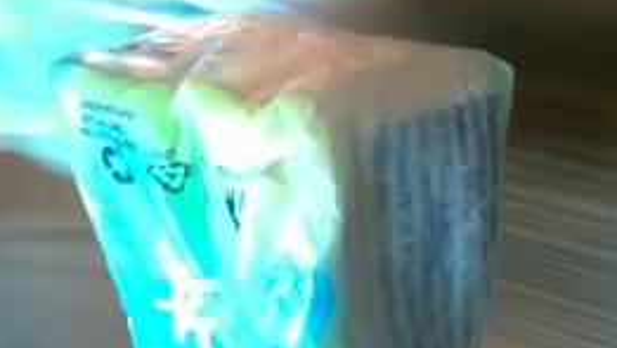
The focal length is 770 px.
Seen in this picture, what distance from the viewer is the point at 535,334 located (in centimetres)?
14.0

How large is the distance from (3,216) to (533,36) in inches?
11.43

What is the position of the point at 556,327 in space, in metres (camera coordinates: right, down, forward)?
(0.045, 0.028, 0.136)

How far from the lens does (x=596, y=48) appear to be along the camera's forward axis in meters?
0.107

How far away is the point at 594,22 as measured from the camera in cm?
10.6

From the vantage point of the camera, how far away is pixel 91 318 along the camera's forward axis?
0.319 meters

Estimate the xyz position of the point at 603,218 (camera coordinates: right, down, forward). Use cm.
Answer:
(4.7, 0.7, 11.9)

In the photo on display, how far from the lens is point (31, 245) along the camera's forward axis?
1.097 feet

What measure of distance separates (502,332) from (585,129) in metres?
0.050

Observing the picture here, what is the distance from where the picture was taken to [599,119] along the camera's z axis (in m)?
0.112

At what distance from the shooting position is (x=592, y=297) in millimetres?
127

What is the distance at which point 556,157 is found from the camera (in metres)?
0.120

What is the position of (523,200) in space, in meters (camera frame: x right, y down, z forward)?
(0.037, 0.004, 0.129)

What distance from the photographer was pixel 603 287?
0.408 feet
